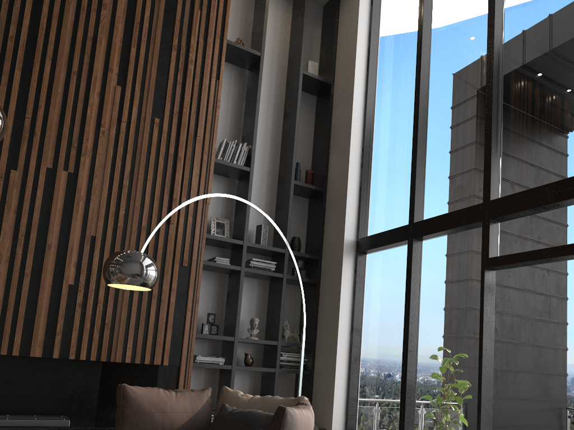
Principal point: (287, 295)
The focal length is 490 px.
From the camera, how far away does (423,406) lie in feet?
14.3

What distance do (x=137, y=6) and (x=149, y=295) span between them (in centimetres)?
275

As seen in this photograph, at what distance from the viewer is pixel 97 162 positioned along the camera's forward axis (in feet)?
14.4

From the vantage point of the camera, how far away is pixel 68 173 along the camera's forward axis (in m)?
4.29

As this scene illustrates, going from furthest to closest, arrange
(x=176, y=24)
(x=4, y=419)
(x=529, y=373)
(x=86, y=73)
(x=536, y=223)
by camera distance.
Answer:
(x=529, y=373) → (x=176, y=24) → (x=86, y=73) → (x=4, y=419) → (x=536, y=223)

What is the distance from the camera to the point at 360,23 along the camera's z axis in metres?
5.68

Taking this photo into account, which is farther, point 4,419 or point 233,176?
point 233,176

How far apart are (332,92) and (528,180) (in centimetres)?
300

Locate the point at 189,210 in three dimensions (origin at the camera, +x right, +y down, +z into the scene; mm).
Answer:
(-947, -819, 4780)

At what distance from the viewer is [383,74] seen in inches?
219

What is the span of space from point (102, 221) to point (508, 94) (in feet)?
11.8

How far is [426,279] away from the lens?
4.53 m

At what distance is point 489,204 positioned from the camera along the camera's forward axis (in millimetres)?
3888

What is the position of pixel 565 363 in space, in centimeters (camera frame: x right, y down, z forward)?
(456, 112, 802)

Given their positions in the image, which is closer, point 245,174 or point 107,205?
point 107,205

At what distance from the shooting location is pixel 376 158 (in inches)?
215

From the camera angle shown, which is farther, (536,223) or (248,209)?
(248,209)

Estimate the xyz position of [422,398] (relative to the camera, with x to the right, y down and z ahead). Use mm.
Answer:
(1210, 927, 4384)

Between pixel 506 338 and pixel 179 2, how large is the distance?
616cm

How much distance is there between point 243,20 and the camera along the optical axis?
19.1 ft

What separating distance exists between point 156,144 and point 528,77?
3.26 m

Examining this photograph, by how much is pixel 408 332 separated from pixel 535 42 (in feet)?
8.36

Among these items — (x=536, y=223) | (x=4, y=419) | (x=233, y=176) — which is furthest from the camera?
(x=233, y=176)
